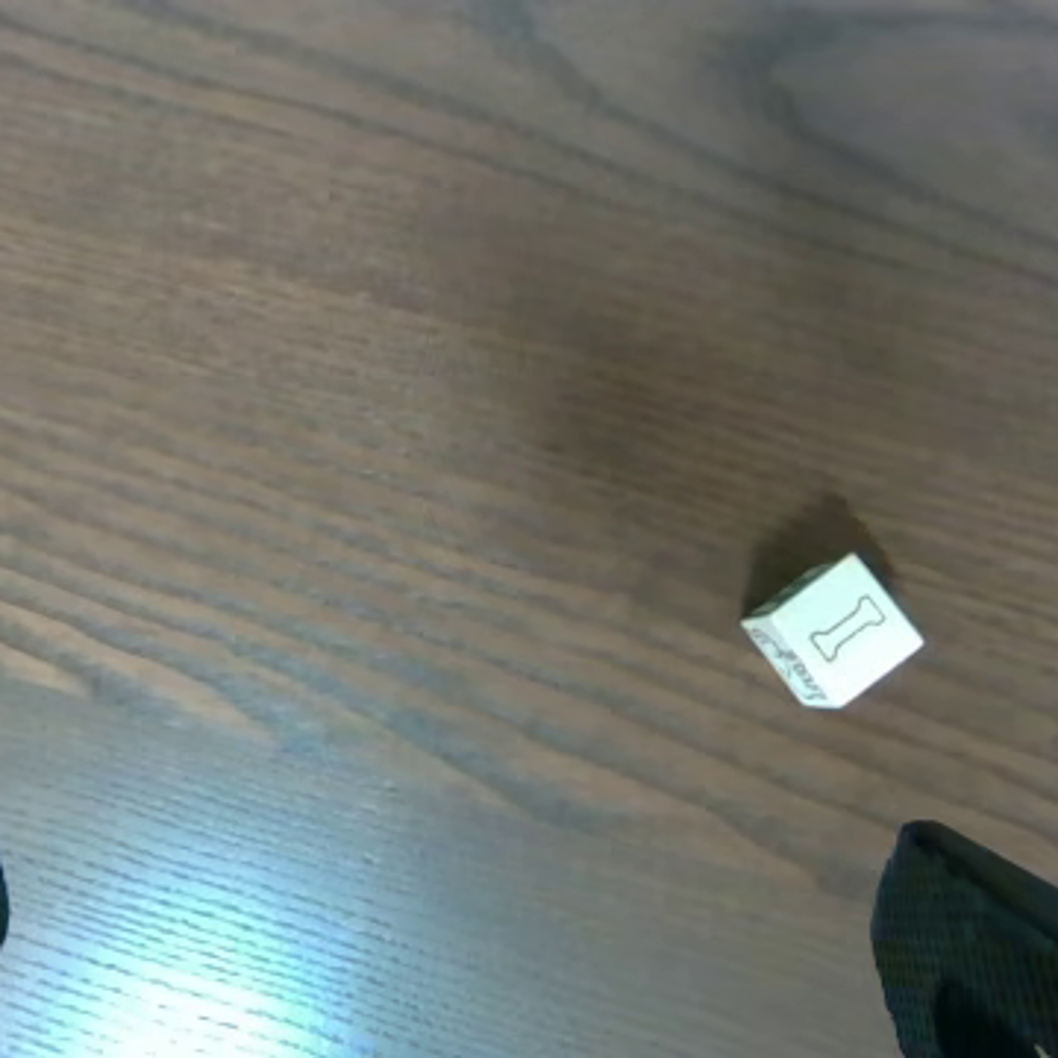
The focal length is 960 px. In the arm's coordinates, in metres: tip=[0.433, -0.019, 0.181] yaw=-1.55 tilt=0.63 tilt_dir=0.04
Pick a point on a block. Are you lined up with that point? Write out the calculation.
Block: pixel (830, 630)
Where the gripper would land if lowered vertically: (437, 757)
Offset right in the image ≈ 0.104 m
Offset up in the image ≈ 0.036 m
Image right, in the arm's axes = (cos(yaw), sin(yaw)) = (cos(-1.55), sin(-1.55)) = (0.021, -1.000)
Image up, in the arm's axes = (-sin(yaw), cos(yaw)) = (1.000, 0.021)
Move = offset right × image right + offset up × image up = 0.104 × (0.021, -1.000) + 0.036 × (1.000, 0.021) = (0.038, -0.103) m
Target = tip + move = (0.433, -0.019) + (0.038, -0.103) = (0.471, -0.122) m
Length of the move = √(0.038² + (-0.103)²) = 0.110 m
Lined up (within 0.02 m)? 0.110 ≥ 0.02, so no
